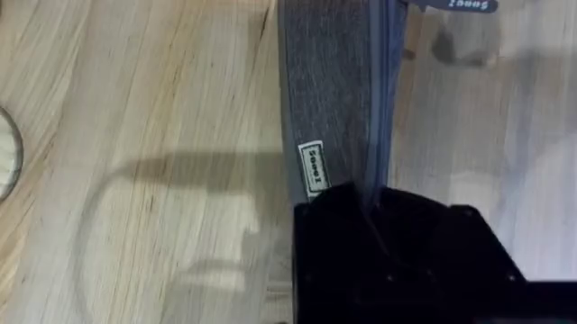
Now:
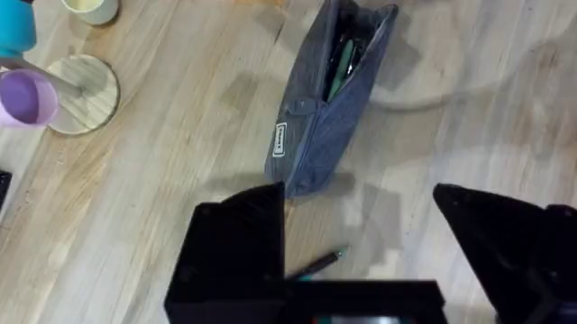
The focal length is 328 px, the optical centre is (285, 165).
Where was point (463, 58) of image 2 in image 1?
[521, 32]
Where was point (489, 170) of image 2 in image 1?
[576, 180]
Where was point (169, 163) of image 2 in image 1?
[126, 245]
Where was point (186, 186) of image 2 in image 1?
[159, 278]
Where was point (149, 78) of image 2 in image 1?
[69, 113]
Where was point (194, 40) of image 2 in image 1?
[134, 44]
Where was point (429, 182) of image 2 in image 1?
[505, 209]
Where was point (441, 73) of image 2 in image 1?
[496, 55]
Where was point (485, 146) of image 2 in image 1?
[566, 148]
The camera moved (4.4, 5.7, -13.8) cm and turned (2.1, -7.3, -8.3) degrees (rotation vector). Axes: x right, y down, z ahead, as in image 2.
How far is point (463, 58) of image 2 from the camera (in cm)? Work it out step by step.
Match in image 1: (521, 32)
Lens distortion: small
Corrected for the turn = (521, 32) rotated by (-2.1, 7.3, 8.3) degrees = (606, 74)
Shift in x = 606 - 463 = 143 px
Pixels from centre = 606 - 285 = 321 px
Depth = (focal length * move right - pixels from centre * move ahead) / shift = (328 * 4.4 - 321 * (-13.8)) / 143 = (1443.2 - (-4429.8)) / 143 = 5873 / 143 = 41.1 cm
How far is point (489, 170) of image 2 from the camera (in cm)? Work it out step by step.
Match in image 1: (576, 180)
Lens distortion: small
Corrected for the turn = (576, 180) rotated by (-2.1, 7.3, 8.3) degrees = (655, 246)
Shift in x = 655 - 489 = 166 px
Pixels from centre = 655 - 285 = 370 px
Depth = (focal length * move right - pixels from centre * move ahead) / shift = (328 * 4.4 - 370 * (-13.8)) / 166 = (1443.2 - (-5106)) / 166 = 6549.2 / 166 = 39.5 cm
